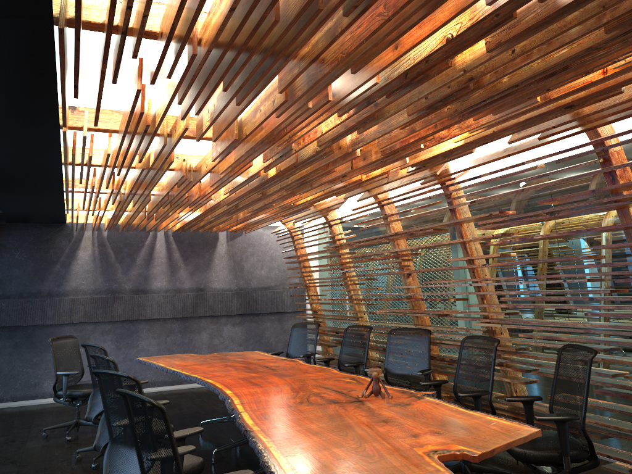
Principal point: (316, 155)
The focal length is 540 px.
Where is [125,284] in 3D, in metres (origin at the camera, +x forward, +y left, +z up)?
(10.18, 3.58, -2.43)

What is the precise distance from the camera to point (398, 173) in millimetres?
6149

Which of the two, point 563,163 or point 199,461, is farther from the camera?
point 563,163

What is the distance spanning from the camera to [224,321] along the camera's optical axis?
35.3 ft

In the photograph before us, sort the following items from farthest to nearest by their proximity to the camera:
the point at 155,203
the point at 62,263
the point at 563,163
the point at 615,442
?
the point at 62,263 → the point at 155,203 → the point at 563,163 → the point at 615,442

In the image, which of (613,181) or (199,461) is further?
(613,181)

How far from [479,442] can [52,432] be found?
6.34 meters

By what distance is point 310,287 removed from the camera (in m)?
9.26

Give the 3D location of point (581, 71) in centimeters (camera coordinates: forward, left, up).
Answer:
(323, -159, 50)

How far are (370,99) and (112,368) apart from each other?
3.24 m

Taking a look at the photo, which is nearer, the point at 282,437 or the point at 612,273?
the point at 282,437

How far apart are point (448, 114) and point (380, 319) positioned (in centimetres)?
616

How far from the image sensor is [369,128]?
4193 millimetres

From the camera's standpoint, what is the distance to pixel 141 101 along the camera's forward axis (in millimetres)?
3630

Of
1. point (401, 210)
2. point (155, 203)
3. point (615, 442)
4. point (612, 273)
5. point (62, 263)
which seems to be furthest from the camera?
point (62, 263)

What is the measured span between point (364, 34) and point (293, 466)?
2.27 meters

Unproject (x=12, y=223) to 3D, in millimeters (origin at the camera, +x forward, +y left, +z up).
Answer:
(9667, 5418, -1213)

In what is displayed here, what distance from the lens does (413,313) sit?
22.2 ft

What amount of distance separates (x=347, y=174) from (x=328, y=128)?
1836 millimetres

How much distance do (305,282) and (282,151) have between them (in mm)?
5518

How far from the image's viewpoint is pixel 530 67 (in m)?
3.24

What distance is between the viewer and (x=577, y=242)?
5.73 m

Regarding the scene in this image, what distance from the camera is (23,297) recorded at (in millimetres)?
9467
